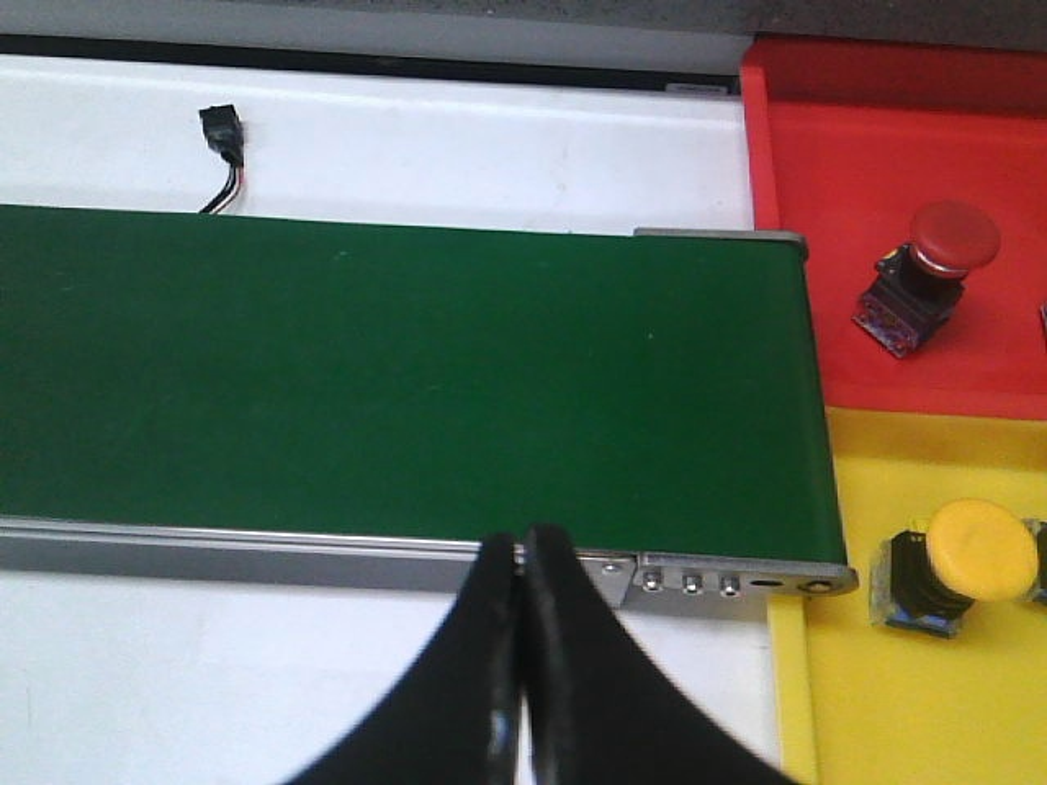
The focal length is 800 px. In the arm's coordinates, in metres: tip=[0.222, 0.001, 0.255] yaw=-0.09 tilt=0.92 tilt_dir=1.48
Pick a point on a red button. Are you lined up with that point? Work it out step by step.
Red button: at (954, 236)
Spot straight below the gripper: (547, 781)
Gap right in the picture: about 0.185 m
Gap up in the picture: about 0.201 m
Picture right, in the arm's axes = (cos(yaw), sin(yaw)) = (cos(-0.09), sin(-0.09)) = (0.996, -0.090)
Picture up, in the arm's axes = (-sin(yaw), cos(yaw)) = (0.090, 0.996)
Move = gap right * picture right + gap up * picture up = 0.185 * (0.996, -0.090) + 0.201 * (0.090, 0.996) = (0.202, 0.184) m
Target = tip + move = (0.222, 0.001) + (0.202, 0.184) = (0.424, 0.185) m
Distance to move = sqrt(0.202^2 + 0.184^2) = 0.273 m
Lined up (within 0.02 m)? 0.273 >= 0.02, so no
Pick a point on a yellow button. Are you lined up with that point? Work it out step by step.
Yellow button: at (984, 555)
Spot straight below the gripper: (547, 781)
Gap right in the picture: about 0.155 m
Gap up in the picture: about 0.060 m
Picture right, in the arm's axes = (cos(yaw), sin(yaw)) = (cos(-0.09), sin(-0.09)) = (0.996, -0.090)
Picture up, in the arm's axes = (-sin(yaw), cos(yaw)) = (0.090, 0.996)
Move = gap right * picture right + gap up * picture up = 0.155 * (0.996, -0.090) + 0.060 * (0.090, 0.996) = (0.160, 0.046) m
Target = tip + move = (0.222, 0.001) + (0.160, 0.046) = (0.382, 0.047) m
Distance to move = sqrt(0.160^2 + 0.046^2) = 0.166 m
Lined up (within 0.02 m)? 0.166 >= 0.02, so no
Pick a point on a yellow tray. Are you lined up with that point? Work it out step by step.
Yellow tray: at (880, 704)
Spot straight below the gripper: (547, 781)
Gap right in the picture: about 0.137 m
Gap up in the picture: about 0.025 m
Picture right, in the arm's axes = (cos(yaw), sin(yaw)) = (cos(-0.09), sin(-0.09)) = (0.996, -0.090)
Picture up, in the arm's axes = (-sin(yaw), cos(yaw)) = (0.090, 0.996)
Move = gap right * picture right + gap up * picture up = 0.137 * (0.996, -0.090) + 0.025 * (0.090, 0.996) = (0.139, 0.013) m
Target = tip + move = (0.222, 0.001) + (0.139, 0.013) = (0.361, 0.014) m
Distance to move = sqrt(0.139^2 + 0.013^2) = 0.140 m
Lined up (within 0.02 m)? 0.140 >= 0.02, so no
